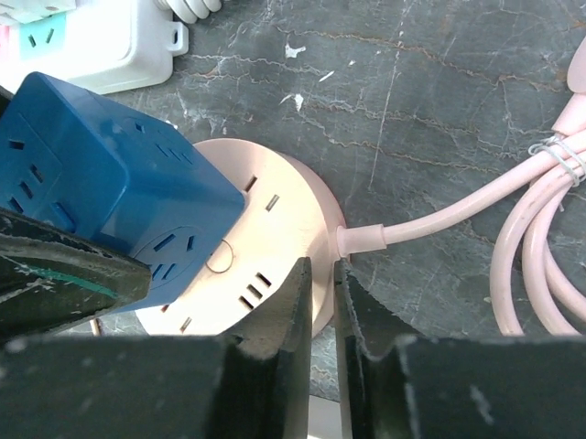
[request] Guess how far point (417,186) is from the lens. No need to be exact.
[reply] around 17 centimeters
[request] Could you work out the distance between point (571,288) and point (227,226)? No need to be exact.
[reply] around 13 centimeters
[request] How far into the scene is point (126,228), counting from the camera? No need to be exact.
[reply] around 12 centimeters
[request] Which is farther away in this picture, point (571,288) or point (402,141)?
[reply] point (402,141)
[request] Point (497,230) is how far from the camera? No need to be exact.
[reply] around 15 centimeters
